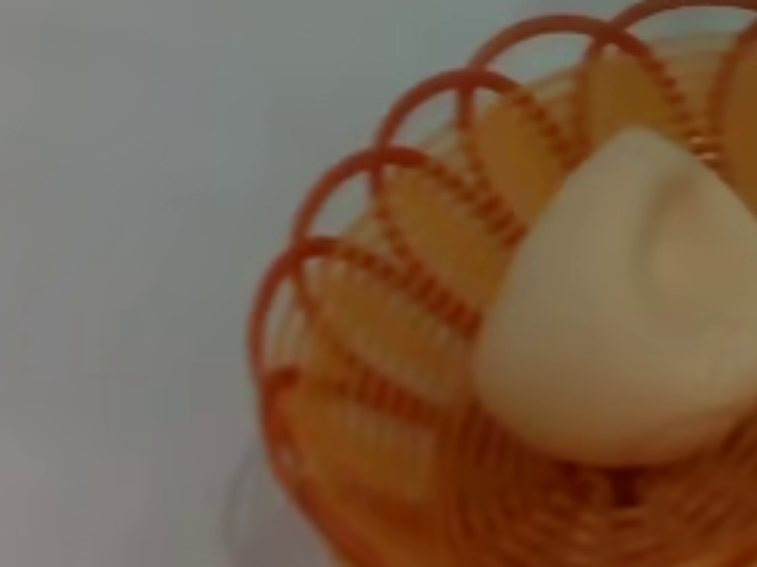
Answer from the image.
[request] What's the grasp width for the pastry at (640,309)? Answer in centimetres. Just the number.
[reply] 6.0
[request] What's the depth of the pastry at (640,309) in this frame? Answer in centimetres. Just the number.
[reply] 32.7
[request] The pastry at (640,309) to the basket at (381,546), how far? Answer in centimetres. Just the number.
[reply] 6.0
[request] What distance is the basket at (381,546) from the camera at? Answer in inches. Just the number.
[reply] 12.0
